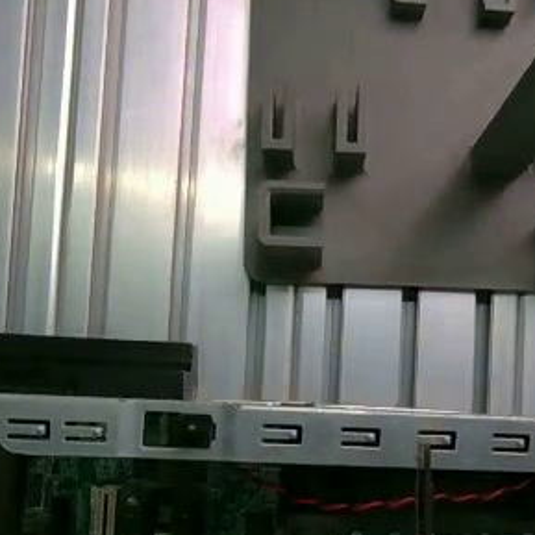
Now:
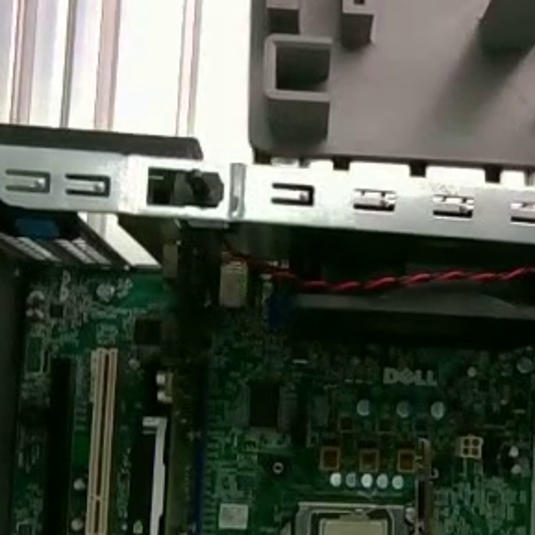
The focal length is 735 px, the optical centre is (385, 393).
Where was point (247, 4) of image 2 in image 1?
[242, 130]
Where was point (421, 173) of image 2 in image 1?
[413, 298]
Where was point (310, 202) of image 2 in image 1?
[298, 440]
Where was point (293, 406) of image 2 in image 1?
out of view
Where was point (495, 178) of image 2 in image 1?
[485, 301]
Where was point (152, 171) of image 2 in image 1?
[148, 414]
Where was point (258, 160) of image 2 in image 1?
[253, 288]
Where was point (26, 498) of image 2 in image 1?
out of view
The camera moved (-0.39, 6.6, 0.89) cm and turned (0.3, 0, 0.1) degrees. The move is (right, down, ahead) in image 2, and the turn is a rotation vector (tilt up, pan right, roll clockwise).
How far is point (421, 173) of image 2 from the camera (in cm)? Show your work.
In image 1: (413, 298)
Lens distortion: small
Without the rotation = (413, 298) rotated by (-0.3, 0, -0.1) degrees = (413, 302)
Disparity in y = 302 − 173 = 129 px
Pixels from centre = 302 − 393 = -91 px
Depth = (focal length × move down − pixels from centre × move ahead) ÷ disparity = (735 × 6.6 − (-91) × 0.89) ÷ 129 = (4851 − (-80.99)) ÷ 129 = 4931.99 ÷ 129 = 38.2 cm
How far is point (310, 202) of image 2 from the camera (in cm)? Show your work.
In image 1: (298, 440)
Lens distortion: small
Without the rotation = (298, 440) rotated by (-0.3, 0, -0.1) degrees = (298, 444)
Disparity in y = 444 − 202 = 242 px
Pixels from centre = 444 − 393 = 51 px
Depth = (focal length × move down − pixels from centre × move ahead) ÷ disparity = (735 × 6.6 − 51 × 0.89) ÷ 242 = (4851 − 45.39) ÷ 242 = 4805.61 ÷ 242 = 19.9 cm
